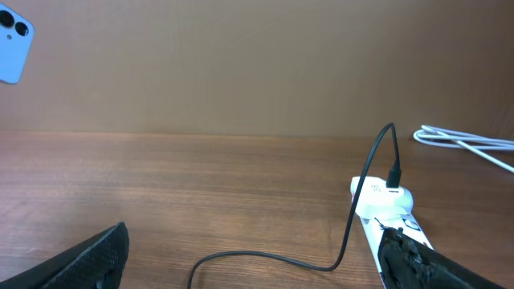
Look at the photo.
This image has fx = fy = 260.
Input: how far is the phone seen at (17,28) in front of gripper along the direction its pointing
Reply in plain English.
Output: The remaining forward travel before the fingers are even with the phone seen at (17,28) is 19.9 cm.
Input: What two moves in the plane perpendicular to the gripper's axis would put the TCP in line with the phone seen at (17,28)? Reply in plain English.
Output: To line the gripper up with the phone seen at (17,28) in its own frame, it should move 23.0 cm left and 6.9 cm up.
